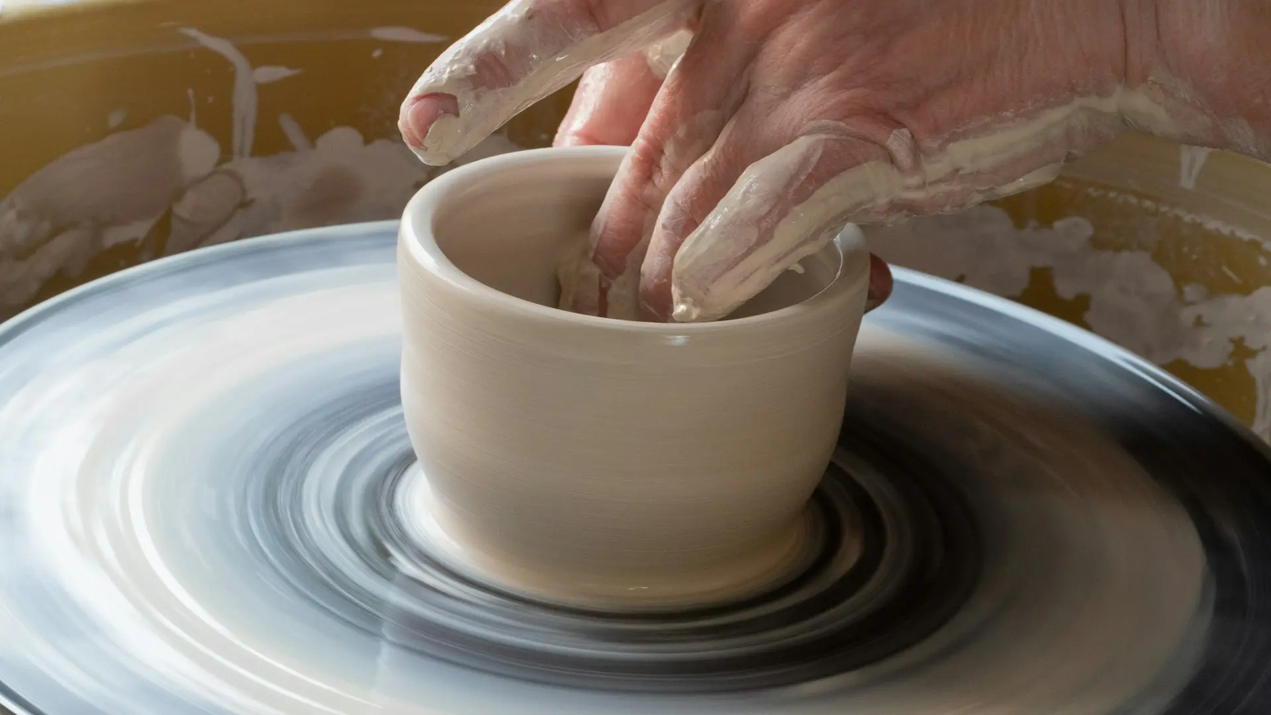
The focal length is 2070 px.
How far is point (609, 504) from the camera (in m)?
0.46
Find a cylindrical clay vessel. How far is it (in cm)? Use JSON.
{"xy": [608, 398], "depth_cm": 44.9}
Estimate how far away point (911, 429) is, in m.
0.56
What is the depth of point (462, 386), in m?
0.46
